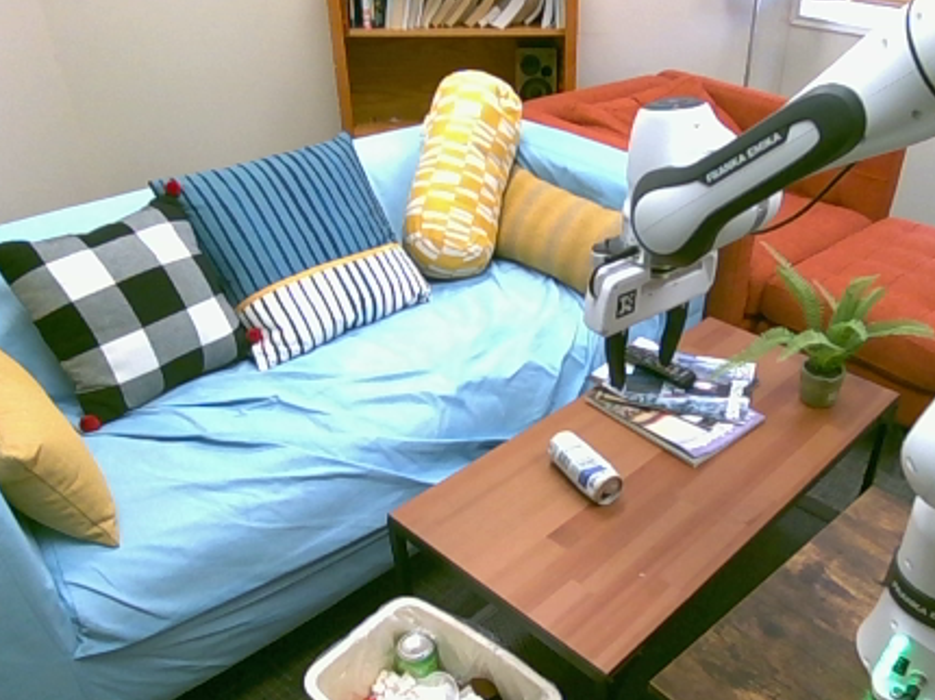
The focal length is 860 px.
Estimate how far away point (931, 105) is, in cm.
69.1
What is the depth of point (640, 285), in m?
1.009
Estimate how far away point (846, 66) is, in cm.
71.3
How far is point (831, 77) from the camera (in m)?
0.717
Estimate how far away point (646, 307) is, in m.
1.032
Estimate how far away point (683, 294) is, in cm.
107.1
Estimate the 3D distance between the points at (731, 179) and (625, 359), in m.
0.329
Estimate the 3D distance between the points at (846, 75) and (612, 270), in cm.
34.3
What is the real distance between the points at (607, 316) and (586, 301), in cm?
3.2
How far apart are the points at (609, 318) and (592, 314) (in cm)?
2.1
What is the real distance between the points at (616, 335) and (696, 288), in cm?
13.3
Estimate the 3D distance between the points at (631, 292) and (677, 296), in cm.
8.6
